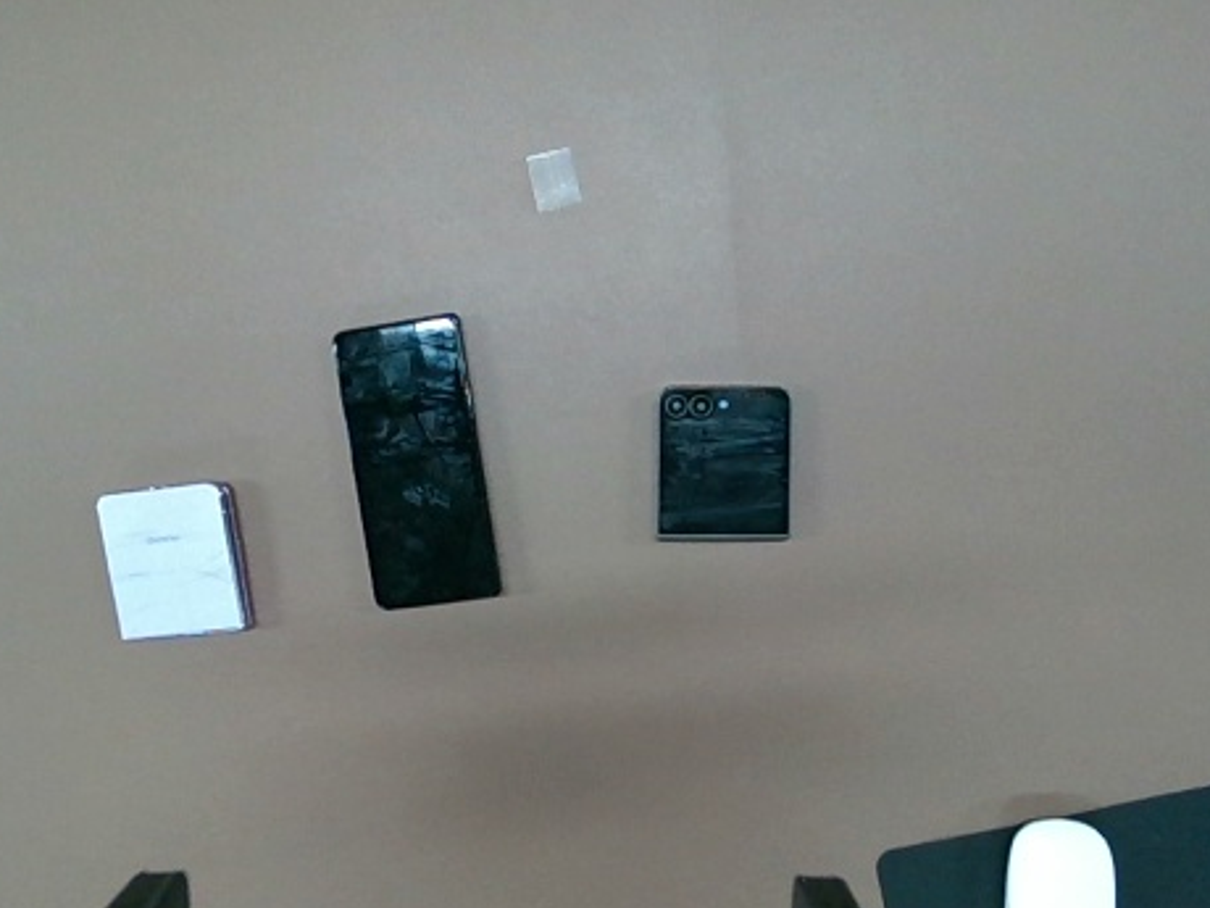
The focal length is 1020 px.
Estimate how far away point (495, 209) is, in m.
0.546
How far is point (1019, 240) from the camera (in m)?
0.530
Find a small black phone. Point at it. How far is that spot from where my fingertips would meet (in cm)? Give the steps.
Where the fingertips would meet: at (493, 899), depth ≈ 16.4 cm
Small black phone: at (406, 396), depth ≈ 55.7 cm
Ahead = object depth − fingertip depth = 55.7 − 16.4 = 39.3 cm
Right of the fingertips ≈ -7.2 cm
Down from the fingertips ≈ -12.7 cm
Distance = √(ahead² + right² + down²) = √(39.3² + (-7.2)² + (-12.7)²) = 41.9 cm
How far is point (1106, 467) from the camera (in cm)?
54.5
